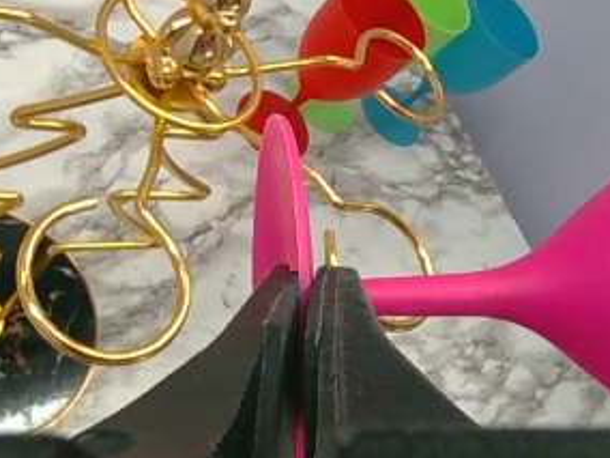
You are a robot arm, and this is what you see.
Question: Depth of pixel (149, 403) from the viewer? I need it in centimeters. Leave out the unit.
Answer: 8.9

Question: How far do you reckon pixel (149, 403) is from pixel (245, 396)? I need it in centimeters. Leave out the unit.
Answer: 1.0

Question: Using depth, how far is pixel (241, 319) from pixel (170, 205)? I need it in centimeters. Leave out the unit.
Answer: 54.3

Question: Checking: how far is pixel (374, 340) from my camera right now? I need it in centimeters. Leave out the unit.
Answer: 10.6

Question: Depth estimate for pixel (170, 205), please. I need it in centimeters. Leave out the unit.
Answer: 65.1

